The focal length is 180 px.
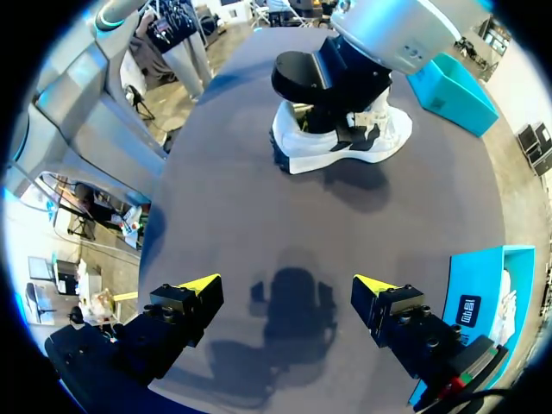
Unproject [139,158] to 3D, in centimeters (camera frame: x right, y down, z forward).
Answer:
(-55.1, -19.9, 48.2)

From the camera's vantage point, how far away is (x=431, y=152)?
1.023 ft

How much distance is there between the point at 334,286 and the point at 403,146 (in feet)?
1.052

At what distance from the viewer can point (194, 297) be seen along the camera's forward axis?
0.073 meters

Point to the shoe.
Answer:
(345, 147)

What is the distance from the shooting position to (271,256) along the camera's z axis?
0.279 meters

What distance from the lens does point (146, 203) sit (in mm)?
785

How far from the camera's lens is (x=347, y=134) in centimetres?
19.2

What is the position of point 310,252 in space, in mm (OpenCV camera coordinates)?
(36, 63, 277)

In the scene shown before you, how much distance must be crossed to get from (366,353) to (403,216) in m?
0.254

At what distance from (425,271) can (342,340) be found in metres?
0.192

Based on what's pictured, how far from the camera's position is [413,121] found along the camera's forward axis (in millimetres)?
338

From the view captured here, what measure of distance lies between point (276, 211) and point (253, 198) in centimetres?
4.7

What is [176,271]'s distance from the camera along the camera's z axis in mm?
280

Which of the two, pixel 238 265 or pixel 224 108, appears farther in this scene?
pixel 224 108

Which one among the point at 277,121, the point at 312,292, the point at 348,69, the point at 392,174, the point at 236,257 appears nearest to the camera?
the point at 348,69

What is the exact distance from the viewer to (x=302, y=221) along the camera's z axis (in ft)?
0.956

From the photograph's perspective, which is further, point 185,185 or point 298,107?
point 185,185
